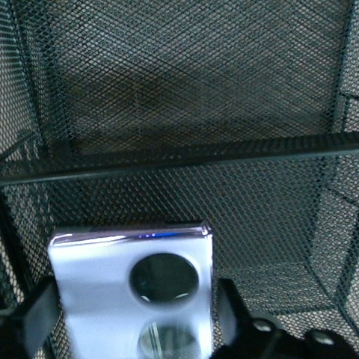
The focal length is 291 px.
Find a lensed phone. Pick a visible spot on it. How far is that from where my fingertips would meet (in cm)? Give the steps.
Where the fingertips would meet: at (140, 285), depth ≈ 16.4 cm
Lensed phone: at (132, 300), depth ≈ 13.7 cm
Forward = object depth - fingertip depth = 13.7 - 16.4 = -2.7 cm
Right of the fingertips ≈ -0.2 cm
Down from the fingertips ≈ -0.3 cm
Distance = √(forward² + right² + down²) = √((-2.7)² + (-0.2)² + (-0.3)²) = 2.7 cm
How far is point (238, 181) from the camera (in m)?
0.28
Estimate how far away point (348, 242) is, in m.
0.25
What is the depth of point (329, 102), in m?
0.26
